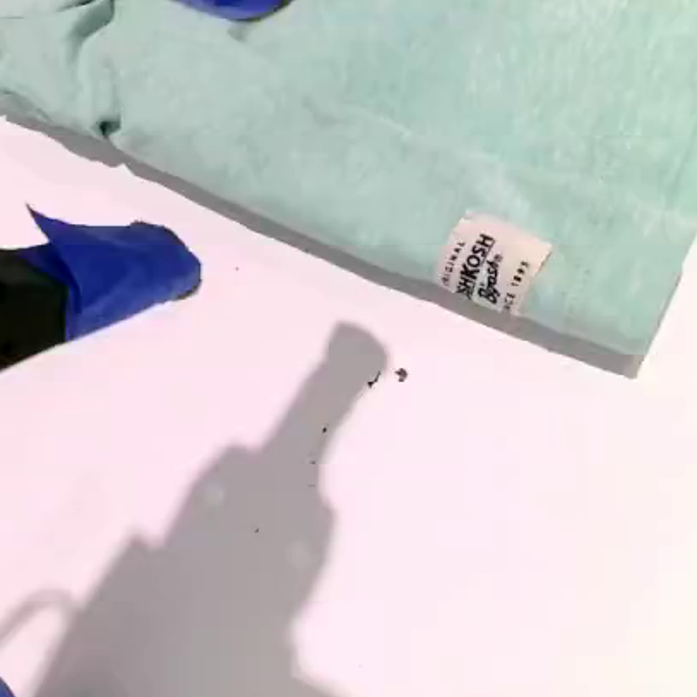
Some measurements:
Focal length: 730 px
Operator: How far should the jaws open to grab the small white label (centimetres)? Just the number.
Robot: 1.9
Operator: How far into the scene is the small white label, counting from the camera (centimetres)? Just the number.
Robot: 16.0
